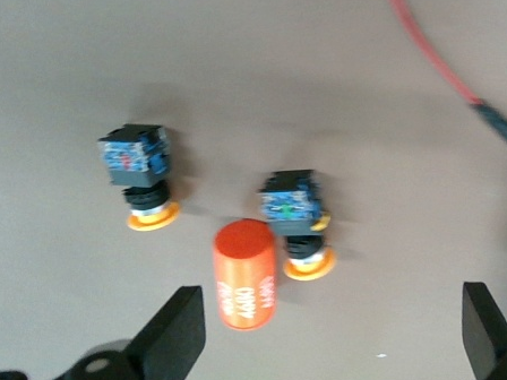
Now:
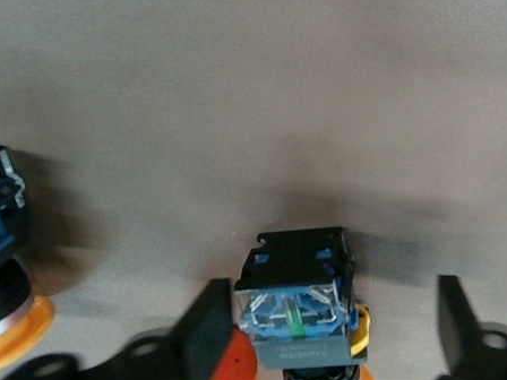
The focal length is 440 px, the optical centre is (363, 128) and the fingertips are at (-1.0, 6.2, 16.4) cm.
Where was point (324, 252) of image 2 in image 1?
[301, 179]
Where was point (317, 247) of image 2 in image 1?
[299, 176]
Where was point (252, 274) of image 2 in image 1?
[268, 187]
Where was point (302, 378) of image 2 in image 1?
[291, 242]
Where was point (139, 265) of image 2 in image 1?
[220, 187]
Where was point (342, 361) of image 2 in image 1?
[309, 232]
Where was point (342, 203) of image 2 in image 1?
[312, 156]
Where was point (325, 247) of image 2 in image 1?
[302, 177]
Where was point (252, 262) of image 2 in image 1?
[269, 183]
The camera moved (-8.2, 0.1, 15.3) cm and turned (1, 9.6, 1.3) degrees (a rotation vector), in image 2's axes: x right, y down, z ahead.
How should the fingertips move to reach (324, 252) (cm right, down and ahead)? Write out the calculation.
Same point in image 1: (301, 179)
Lens distortion: small
Without the rotation = (301, 179) rotated by (-1, -9.6, -1.3) degrees = (224, 191)
Shift in x = 224 - 324 = -100 px
Pixels from centre = 224 - 363 = -139 px
Depth = (focal length * move right - pixels from centre * move ahead) / shift = (440 * (-8.2) - (-139) * 15.3) / (-100) = (-3608 - (-2126.7)) / (-100) = -1481.3 / (-100) = 14.8 cm
Right of the camera = (x - centre x) * depth / focal length = (324 - 363) * 14.8 / 440 = -1.3 cm
Down from the camera = (y - centre y) * depth / focal length = (252 - 128) * 14.8 / 440 = 4.2 cm
Offset = (right, down, depth) - fingertips = (-1.3, 4.2, 14.8) - (-1.0, 6.2, 16.4) = (-0.3, -2.0, -1.6) cm
Would closing now pinch that exact spot? no
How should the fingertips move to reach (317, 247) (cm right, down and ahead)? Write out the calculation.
Same point in image 1: (299, 176)
Lens distortion: small
Without the rotation = (299, 176) rotated by (-1, -9.6, -1.3) degrees = (222, 188)
Shift in x = 222 - 317 = -95 px
Pixels from centre = 222 - 363 = -141 px
Depth = (focal length * move right - pixels from centre * move ahead) / shift = (440 * (-8.2) - (-141) * 15.3) / (-95) = (-3608 - (-2157.3)) / (-95) = -1450.7 / (-95) = 15.3 cm
Right of the camera = (x - centre x) * depth / focal length = (317 - 363) * 15.3 / 440 = -1.6 cm
Down from the camera = (y - centre y) * depth / focal length = (247 - 128) * 15.3 / 440 = 4.1 cm
Offset = (right, down, depth) - fingertips = (-1.6, 4.1, 15.3) - (-1.0, 6.2, 16.4) = (-0.6, -2.1, -1.1) cm
Would closing now pinch that exact spot? no
